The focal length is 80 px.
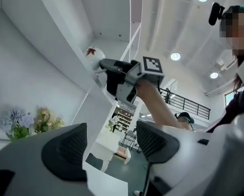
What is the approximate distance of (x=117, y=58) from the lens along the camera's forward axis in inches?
13.30

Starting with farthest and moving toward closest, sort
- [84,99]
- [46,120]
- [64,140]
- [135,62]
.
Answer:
1. [84,99]
2. [46,120]
3. [135,62]
4. [64,140]

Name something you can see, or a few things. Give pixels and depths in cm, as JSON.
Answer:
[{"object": "cup", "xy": [93, 57], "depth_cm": 20.7}]

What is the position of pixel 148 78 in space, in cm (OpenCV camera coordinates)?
(7.6, -5.3, 20.4)

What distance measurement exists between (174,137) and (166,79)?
6.50 meters

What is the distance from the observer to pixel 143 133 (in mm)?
84

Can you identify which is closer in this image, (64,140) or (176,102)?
(64,140)

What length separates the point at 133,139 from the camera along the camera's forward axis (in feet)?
11.89

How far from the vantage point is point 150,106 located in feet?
0.75

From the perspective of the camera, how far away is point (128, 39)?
0.35 metres

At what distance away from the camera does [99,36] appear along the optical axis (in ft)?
1.25

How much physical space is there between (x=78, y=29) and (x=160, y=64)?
16.62 inches

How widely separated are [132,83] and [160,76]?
78 mm

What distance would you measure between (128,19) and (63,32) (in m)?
0.34

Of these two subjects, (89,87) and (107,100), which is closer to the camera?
(89,87)

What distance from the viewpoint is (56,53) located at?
12.2cm

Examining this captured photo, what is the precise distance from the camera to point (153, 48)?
4645 mm

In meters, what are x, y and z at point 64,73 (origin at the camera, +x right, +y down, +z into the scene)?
(-0.276, -0.113, 0.293)
